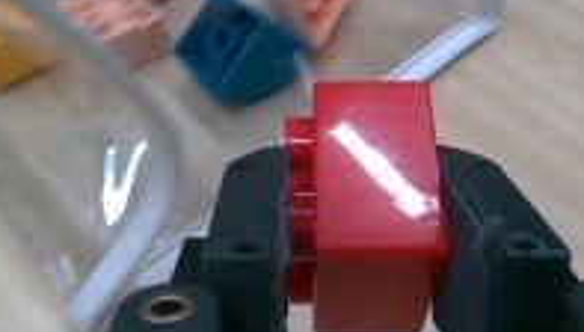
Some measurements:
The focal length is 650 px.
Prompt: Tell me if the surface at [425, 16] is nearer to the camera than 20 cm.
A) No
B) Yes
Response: A

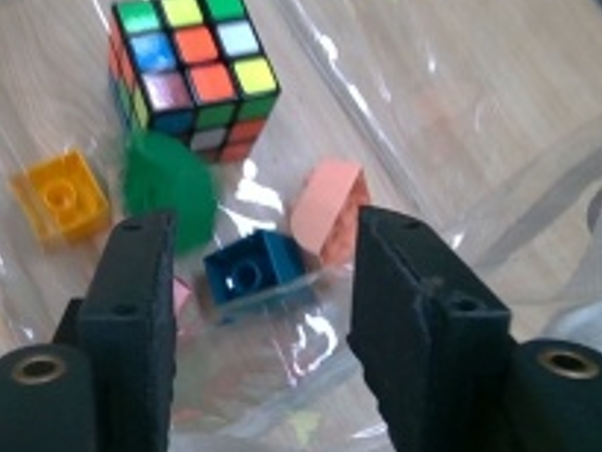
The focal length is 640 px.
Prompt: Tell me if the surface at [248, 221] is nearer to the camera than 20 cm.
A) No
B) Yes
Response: A

